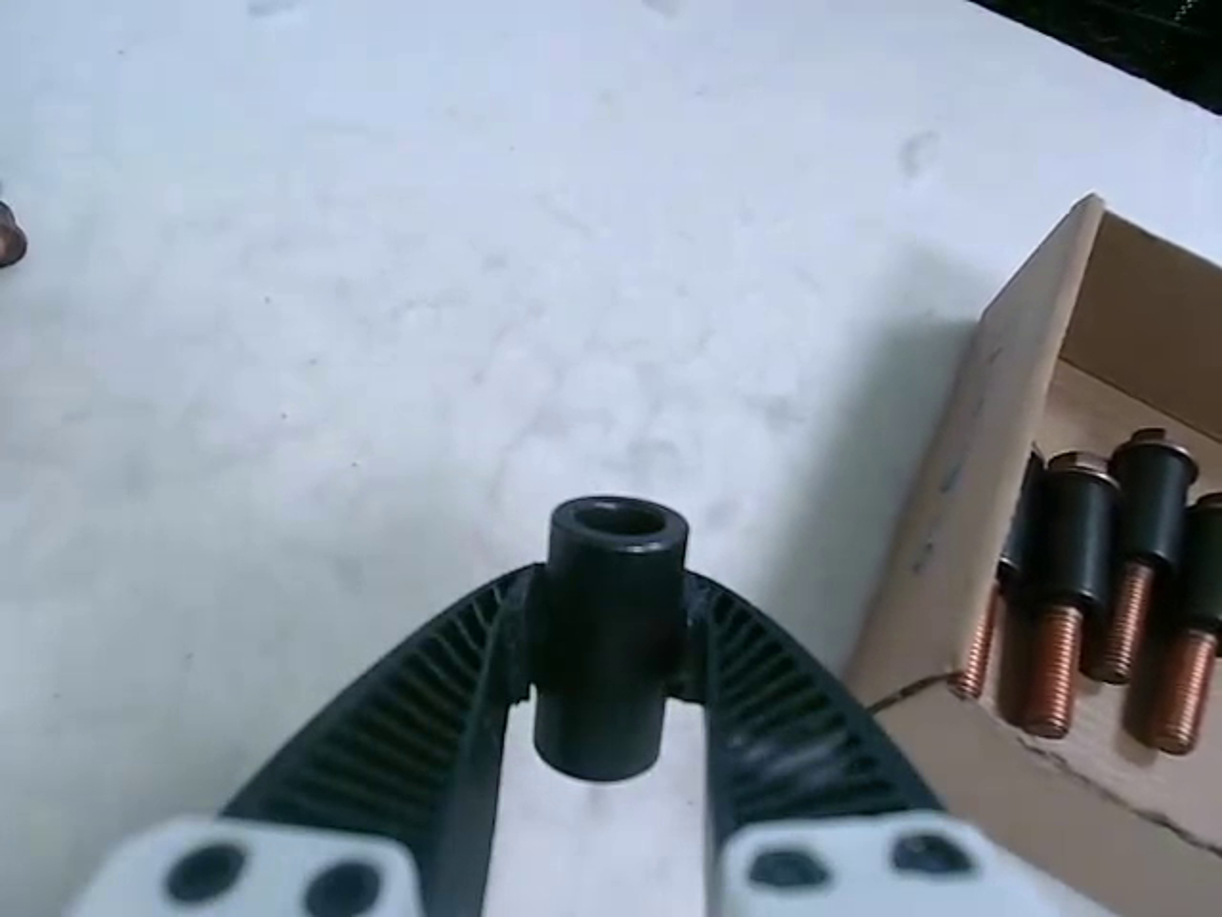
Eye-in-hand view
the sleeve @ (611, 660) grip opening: 0.020 meters.
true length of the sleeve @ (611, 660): 0.042 meters.
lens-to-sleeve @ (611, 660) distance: 0.121 meters.
